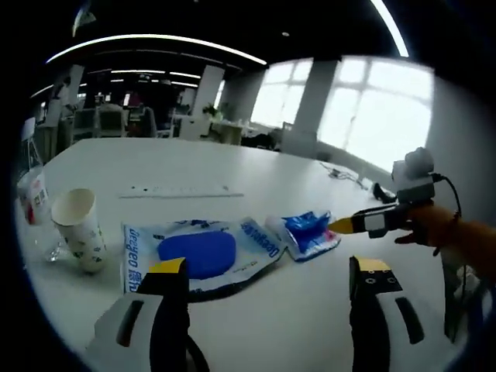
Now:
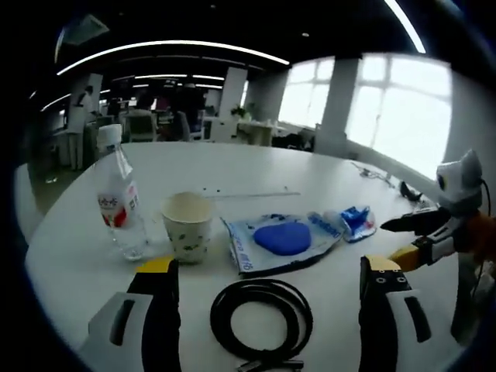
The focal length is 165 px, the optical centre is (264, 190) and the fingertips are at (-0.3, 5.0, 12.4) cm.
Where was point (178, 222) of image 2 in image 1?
[57, 221]
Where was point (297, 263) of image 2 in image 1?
[200, 292]
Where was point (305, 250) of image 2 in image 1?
[222, 274]
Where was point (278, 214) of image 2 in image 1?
[202, 220]
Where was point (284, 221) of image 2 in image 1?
[207, 229]
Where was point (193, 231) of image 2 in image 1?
[72, 235]
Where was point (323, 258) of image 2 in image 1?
[248, 286]
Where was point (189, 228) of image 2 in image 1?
[68, 231]
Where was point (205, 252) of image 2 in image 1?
[100, 262]
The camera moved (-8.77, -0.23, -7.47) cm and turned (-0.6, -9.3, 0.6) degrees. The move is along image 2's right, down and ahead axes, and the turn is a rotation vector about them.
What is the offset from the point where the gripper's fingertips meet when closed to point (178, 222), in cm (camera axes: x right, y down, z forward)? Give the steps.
Same point in image 1: (57, 221)
Lens distortion: too large to triangulate
Depth ≈ 15.3 cm
Right of the camera ≈ -9.0 cm
Down from the camera ≈ 3.3 cm
Offset = (right, down, depth) − fingertips = (-9.0, 3.3, 15.3) − (-0.3, 5.0, 12.4) = (-8.7, -1.7, 2.9) cm
Between the fingers? no
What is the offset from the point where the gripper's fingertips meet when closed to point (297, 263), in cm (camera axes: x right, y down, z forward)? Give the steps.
Same point in image 1: (200, 292)
Lens distortion: too large to triangulate
Depth ≈ 22.8 cm
Right of the camera ≈ 4.8 cm
Down from the camera ≈ 10.9 cm
Offset = (right, down, depth) − fingertips = (4.8, 10.9, 22.8) − (-0.3, 5.0, 12.4) = (5.1, 5.9, 10.4) cm
Between the fingers? no
